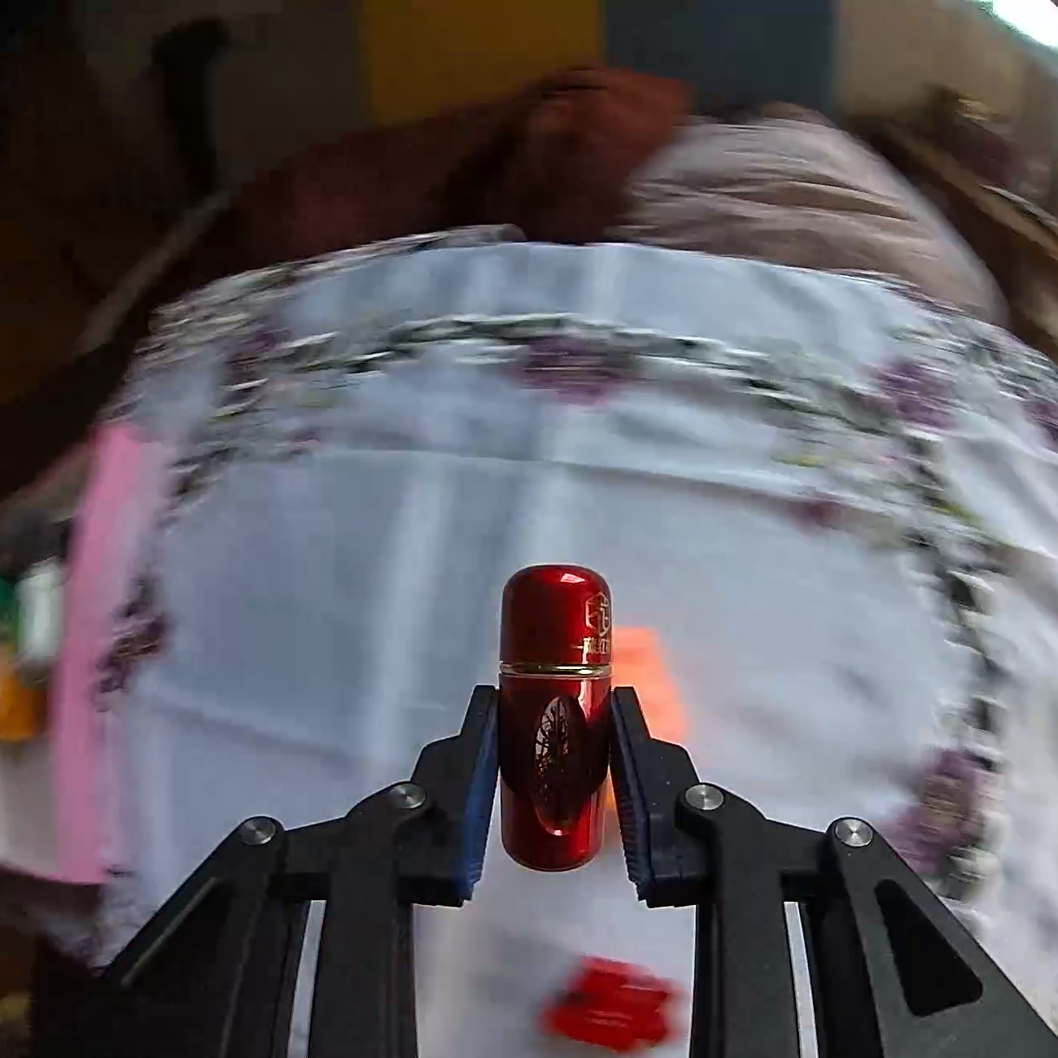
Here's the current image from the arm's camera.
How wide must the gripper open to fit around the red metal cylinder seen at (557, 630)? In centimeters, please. Somewhere near 2.3 cm.
